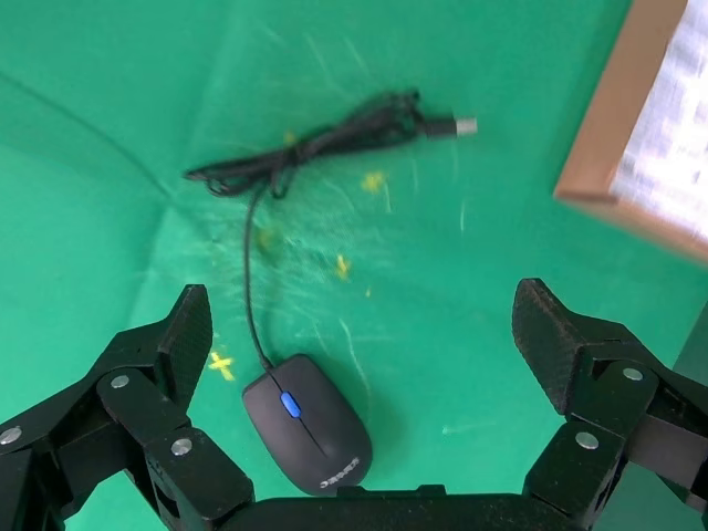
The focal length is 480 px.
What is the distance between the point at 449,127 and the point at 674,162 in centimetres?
19.9

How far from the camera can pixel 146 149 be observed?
0.261m

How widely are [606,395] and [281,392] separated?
23.6 centimetres

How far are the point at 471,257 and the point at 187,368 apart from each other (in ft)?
0.845

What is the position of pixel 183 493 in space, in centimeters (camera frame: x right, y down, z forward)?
(-2.6, 3.4, 7.1)

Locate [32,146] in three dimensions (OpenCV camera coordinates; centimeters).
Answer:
(-16.8, -6.2, 24.3)

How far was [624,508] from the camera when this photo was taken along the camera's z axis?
45.6 cm

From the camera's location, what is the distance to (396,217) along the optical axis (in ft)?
1.044

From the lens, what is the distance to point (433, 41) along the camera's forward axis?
300 mm

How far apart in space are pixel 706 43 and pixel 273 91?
0.323 m

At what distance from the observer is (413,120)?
0.991ft

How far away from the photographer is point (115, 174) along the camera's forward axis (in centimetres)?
25.8

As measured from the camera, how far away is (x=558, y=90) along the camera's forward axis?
1.105 ft

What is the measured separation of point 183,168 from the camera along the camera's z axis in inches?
10.60

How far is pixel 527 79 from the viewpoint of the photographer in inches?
12.89

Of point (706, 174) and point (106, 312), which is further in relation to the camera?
point (706, 174)

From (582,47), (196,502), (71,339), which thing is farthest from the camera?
(582,47)

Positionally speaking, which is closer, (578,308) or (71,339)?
(71,339)

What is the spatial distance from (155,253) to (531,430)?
0.324 metres

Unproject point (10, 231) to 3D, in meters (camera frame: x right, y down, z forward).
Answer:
(-0.184, -0.018, 0.248)

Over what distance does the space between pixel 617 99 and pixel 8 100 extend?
0.364m

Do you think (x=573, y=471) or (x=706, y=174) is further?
(x=706, y=174)

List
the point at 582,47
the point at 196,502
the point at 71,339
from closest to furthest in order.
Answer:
the point at 196,502 < the point at 71,339 < the point at 582,47
